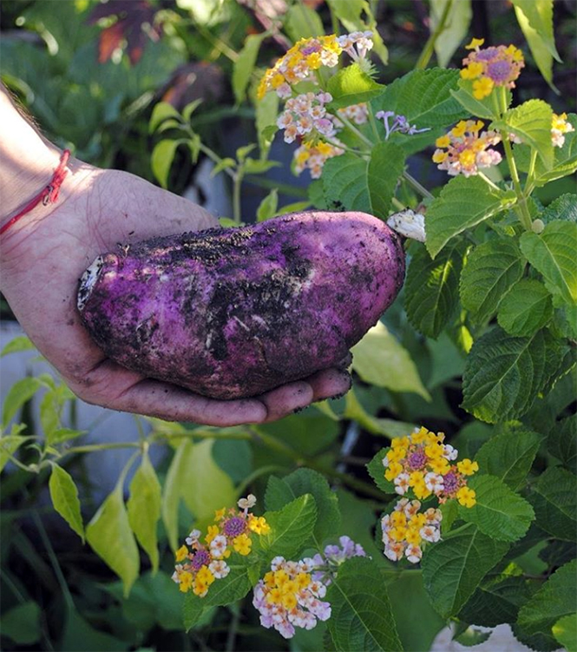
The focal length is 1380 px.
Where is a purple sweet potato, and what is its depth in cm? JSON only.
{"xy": [242, 300], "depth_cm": 64.7}
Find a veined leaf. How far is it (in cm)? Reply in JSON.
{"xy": [114, 537], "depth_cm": 75.3}
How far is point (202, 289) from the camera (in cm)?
65.2
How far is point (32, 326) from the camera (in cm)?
69.7
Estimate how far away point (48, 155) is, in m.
0.725
